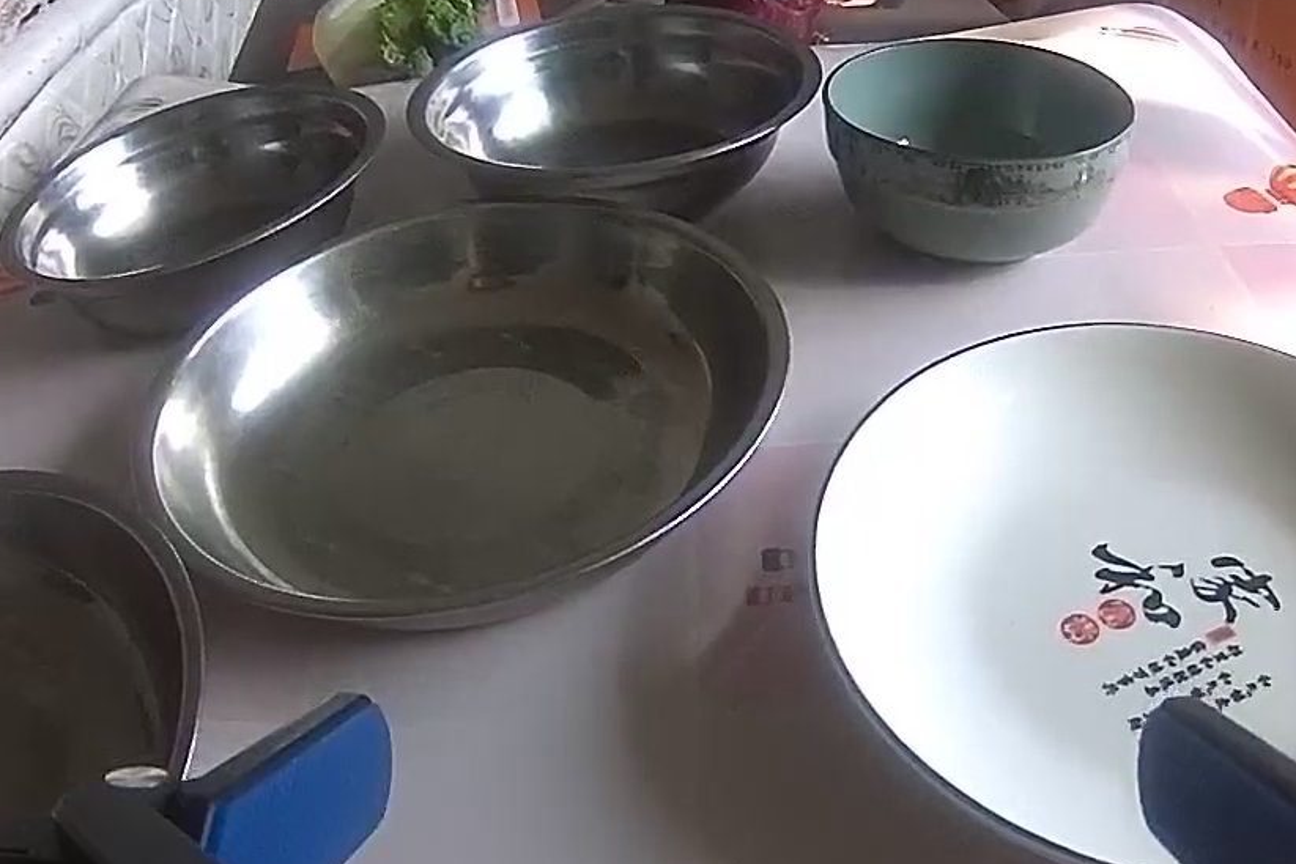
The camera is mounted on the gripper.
### the pale teal bowl, width
(in m) Roughly is fine. Tell me briefly.
Somewhere near 0.10 metres.

### What is the depth value of the pale teal bowl (m)? Roughly is fine. Tell me briefly.
Around 0.38 metres.

